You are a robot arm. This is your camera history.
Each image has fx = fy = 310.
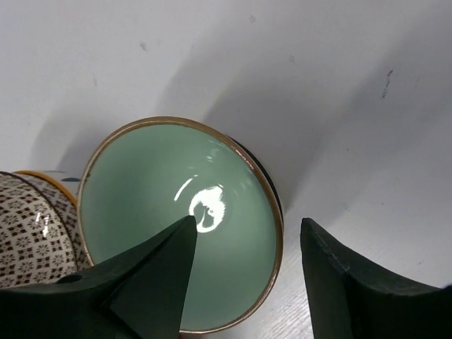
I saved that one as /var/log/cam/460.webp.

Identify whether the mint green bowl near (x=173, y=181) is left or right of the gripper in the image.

Left.

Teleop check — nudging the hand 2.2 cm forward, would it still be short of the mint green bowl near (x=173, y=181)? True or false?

True.

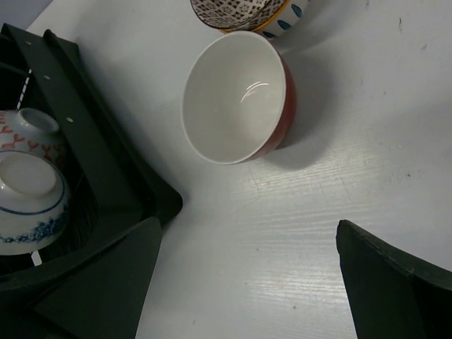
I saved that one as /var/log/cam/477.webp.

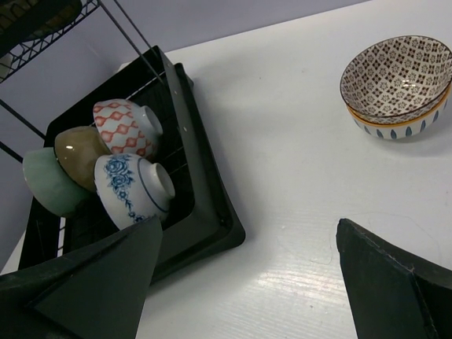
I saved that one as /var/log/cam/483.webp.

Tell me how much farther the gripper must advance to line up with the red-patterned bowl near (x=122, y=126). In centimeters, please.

24.8 cm.

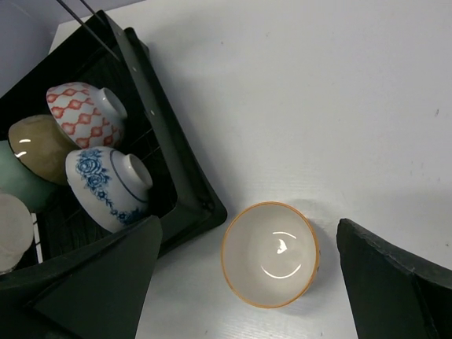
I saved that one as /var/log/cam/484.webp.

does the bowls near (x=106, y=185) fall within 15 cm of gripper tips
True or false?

False.

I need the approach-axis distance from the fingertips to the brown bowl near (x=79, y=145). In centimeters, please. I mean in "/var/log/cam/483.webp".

24.1 cm.

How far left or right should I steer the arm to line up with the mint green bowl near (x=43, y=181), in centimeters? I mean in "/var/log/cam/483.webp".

Left 29.9 cm.

